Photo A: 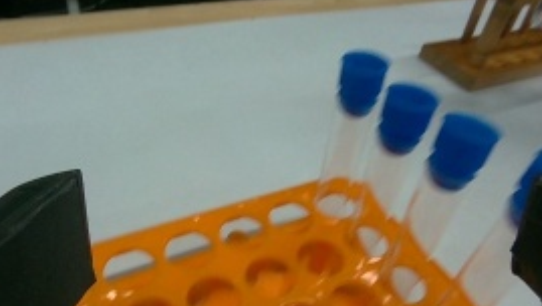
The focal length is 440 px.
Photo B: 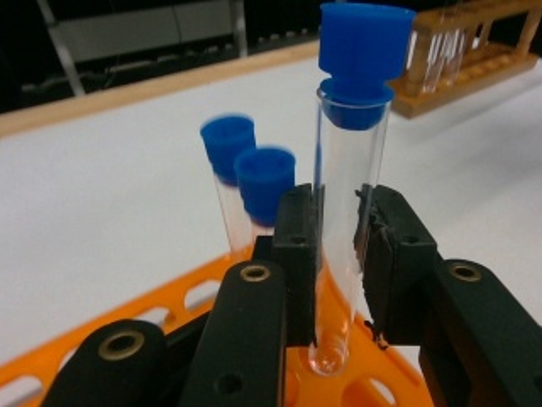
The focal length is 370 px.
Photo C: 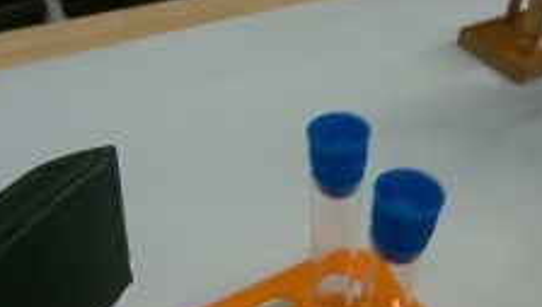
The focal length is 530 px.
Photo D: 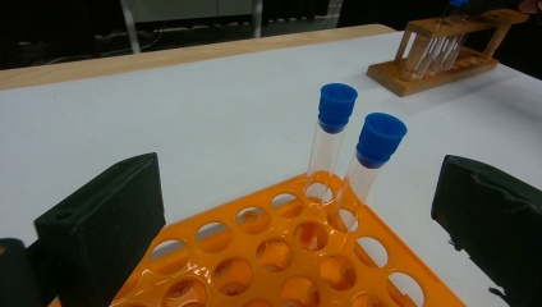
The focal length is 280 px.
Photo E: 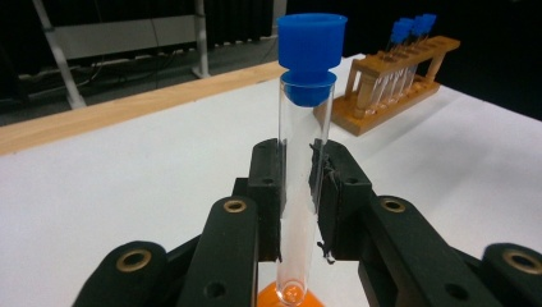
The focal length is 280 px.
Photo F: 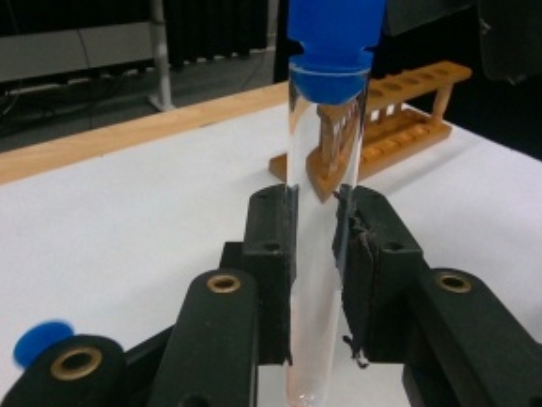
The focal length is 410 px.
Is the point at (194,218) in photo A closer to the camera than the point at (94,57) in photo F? Yes.
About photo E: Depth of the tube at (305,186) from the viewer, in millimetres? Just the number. 78
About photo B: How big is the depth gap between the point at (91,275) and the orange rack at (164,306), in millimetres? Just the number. 78
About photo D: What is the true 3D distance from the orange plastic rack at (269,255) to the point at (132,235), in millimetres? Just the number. 90
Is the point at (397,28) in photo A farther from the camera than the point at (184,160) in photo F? Yes.
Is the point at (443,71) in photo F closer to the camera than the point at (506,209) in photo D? No.
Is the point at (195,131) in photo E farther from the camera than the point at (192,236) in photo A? Yes.
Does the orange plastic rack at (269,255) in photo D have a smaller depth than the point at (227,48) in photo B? Yes.
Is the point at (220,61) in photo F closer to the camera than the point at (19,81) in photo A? No.
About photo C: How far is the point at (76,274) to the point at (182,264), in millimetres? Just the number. 177
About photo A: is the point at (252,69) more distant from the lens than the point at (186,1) No.
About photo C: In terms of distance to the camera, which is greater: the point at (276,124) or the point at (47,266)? point at (276,124)
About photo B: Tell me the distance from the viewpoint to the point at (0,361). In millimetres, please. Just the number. 186
